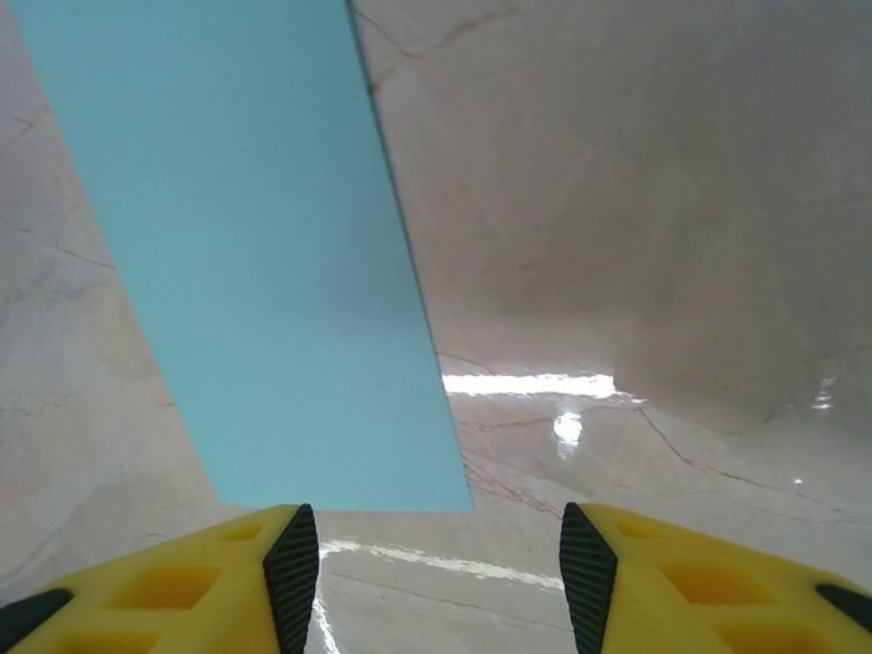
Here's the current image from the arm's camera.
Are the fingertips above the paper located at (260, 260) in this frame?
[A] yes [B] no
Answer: [B] no
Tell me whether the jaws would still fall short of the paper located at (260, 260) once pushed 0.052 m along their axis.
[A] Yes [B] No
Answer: [A] Yes
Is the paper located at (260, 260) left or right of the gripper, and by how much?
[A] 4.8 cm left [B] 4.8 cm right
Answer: [A] 4.8 cm left
